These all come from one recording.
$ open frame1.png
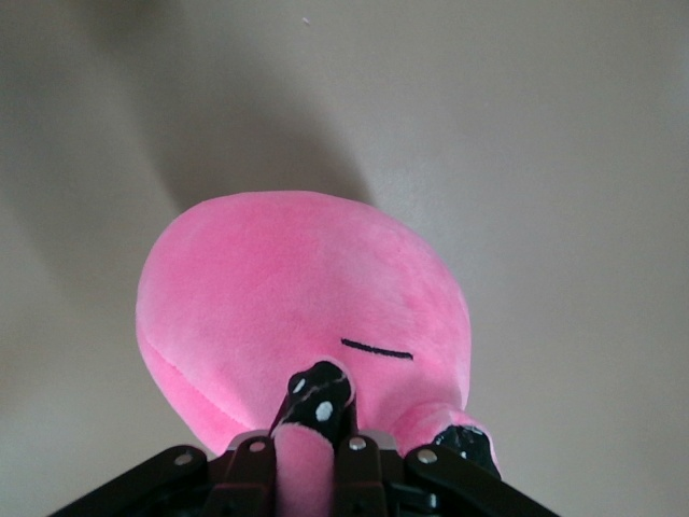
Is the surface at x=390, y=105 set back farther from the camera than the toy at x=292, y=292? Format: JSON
{"value": true}
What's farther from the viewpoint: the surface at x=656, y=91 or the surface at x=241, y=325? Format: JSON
{"value": "surface at x=656, y=91"}
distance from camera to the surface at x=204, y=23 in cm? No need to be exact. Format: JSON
{"value_cm": 37}
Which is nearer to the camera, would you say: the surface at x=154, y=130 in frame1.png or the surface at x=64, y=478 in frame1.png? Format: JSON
{"value": "surface at x=154, y=130 in frame1.png"}
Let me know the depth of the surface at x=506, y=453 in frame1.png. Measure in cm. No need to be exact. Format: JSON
{"value_cm": 51}
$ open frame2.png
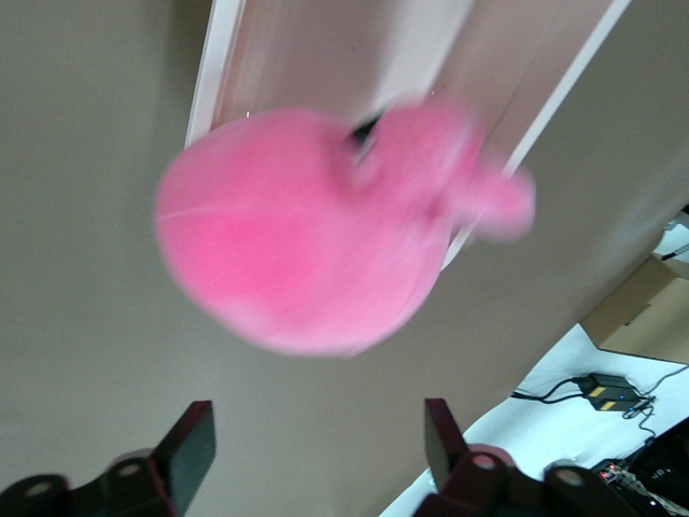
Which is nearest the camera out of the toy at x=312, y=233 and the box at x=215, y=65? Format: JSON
{"value": "toy"}
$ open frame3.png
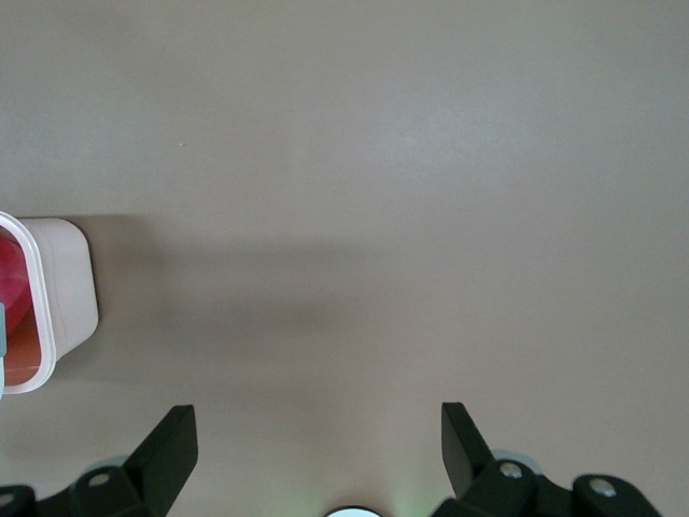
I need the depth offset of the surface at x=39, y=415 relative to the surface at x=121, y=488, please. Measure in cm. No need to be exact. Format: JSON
{"value_cm": 59}
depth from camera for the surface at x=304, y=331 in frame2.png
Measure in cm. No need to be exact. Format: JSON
{"value_cm": 21}
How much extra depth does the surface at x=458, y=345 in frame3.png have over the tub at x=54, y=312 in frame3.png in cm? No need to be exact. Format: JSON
{"value_cm": 10}
